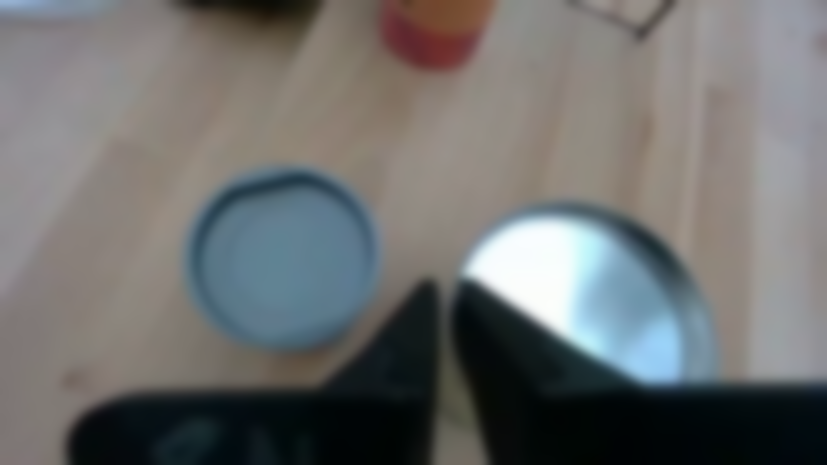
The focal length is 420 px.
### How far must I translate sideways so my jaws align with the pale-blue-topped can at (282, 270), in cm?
left by 5.5 cm

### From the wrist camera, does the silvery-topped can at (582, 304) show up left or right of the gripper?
right

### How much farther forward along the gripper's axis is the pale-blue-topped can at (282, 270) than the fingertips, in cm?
roughly 3.5 cm

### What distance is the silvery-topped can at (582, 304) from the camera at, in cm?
roughly 11.3 cm

